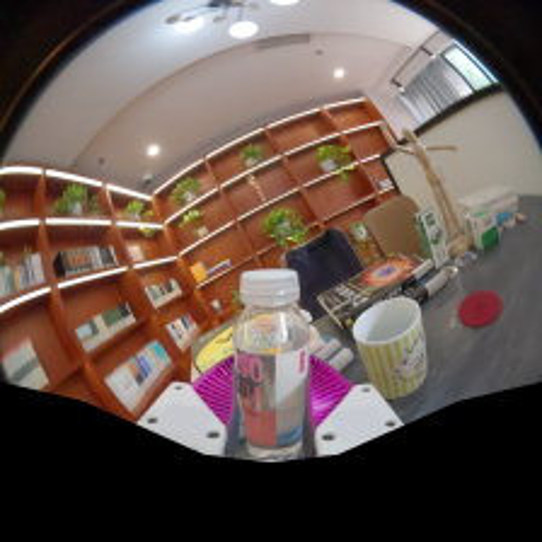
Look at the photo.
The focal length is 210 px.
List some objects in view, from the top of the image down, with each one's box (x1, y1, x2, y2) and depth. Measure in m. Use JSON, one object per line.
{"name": "wooden bookshelf", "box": [0, 97, 397, 421], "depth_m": 2.454}
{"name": "green potted plant", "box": [242, 143, 266, 167], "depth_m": 2.073}
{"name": "green potted plant", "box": [317, 145, 353, 184], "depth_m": 2.038}
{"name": "green potted plant", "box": [169, 177, 201, 206], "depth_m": 2.145}
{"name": "brown chair", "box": [363, 196, 423, 256], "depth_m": 0.943}
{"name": "green potted plant", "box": [123, 201, 145, 220], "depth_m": 1.801}
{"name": "green potted plant", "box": [264, 208, 307, 249], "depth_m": 2.120}
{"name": "green and white box", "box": [414, 208, 450, 269], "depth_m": 0.355}
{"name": "green potted plant", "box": [179, 208, 208, 237], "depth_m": 2.264}
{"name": "dark blue chair", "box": [283, 227, 363, 319], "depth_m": 0.955}
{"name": "book", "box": [317, 254, 433, 329], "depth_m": 0.403}
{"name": "yellow striped cup", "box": [353, 298, 428, 399], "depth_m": 0.226}

